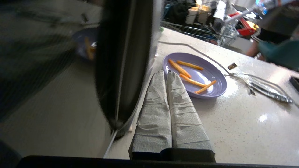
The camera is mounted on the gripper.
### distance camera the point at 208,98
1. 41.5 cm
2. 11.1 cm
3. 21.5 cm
1. 41.5 cm

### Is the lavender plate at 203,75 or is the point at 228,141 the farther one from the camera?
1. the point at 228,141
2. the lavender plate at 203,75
2. the lavender plate at 203,75

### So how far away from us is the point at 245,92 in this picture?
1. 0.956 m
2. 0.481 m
2. 0.481 m

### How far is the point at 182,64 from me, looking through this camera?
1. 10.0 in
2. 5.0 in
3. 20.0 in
3. 20.0 in

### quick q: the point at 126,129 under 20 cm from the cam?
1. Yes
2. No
2. No

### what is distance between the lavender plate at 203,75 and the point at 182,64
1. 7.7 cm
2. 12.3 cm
1. 7.7 cm

